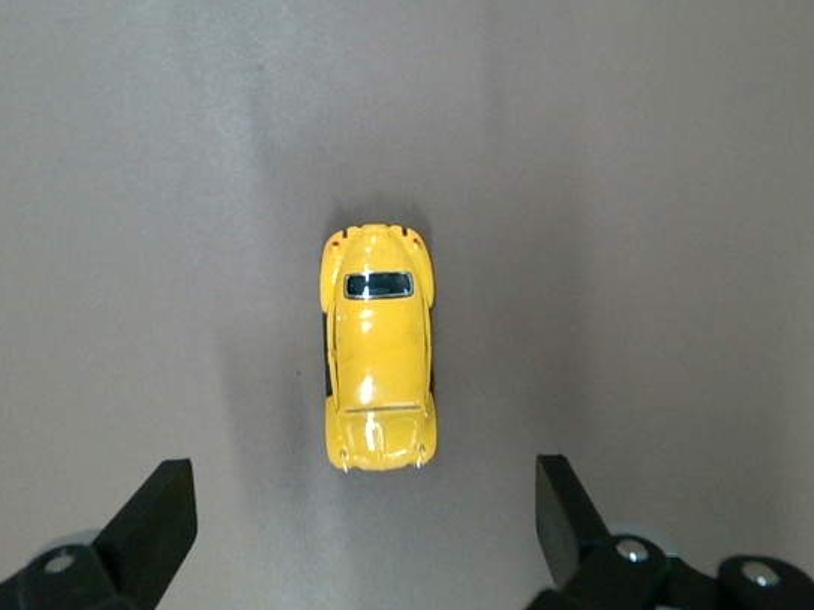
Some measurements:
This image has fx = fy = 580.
Q1. Forward gap along the tool axis between gripper tips and the car? Round it.
A1. Approx. 2 inches

